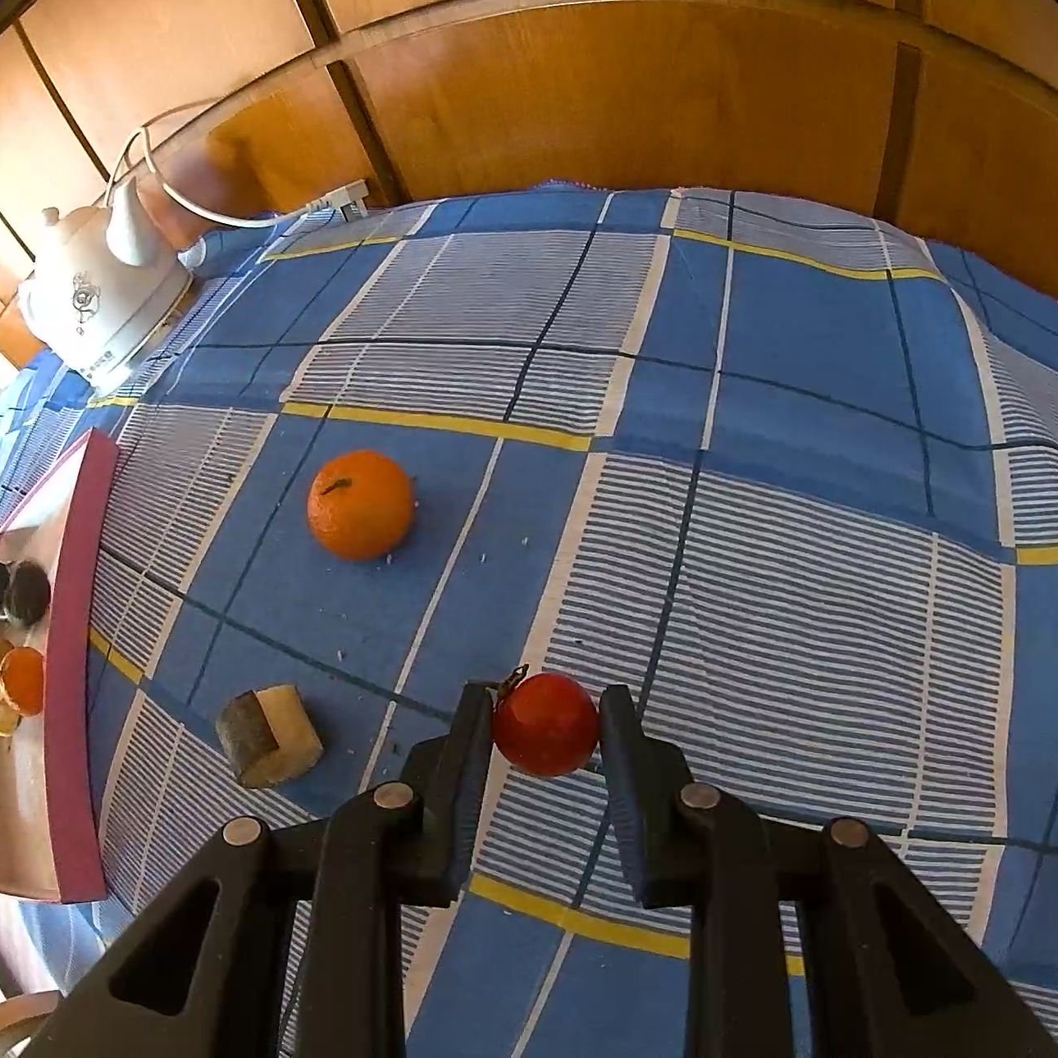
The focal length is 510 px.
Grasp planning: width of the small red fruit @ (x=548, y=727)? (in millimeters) About 25 millimeters
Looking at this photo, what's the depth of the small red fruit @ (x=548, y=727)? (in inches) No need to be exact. About 4 inches
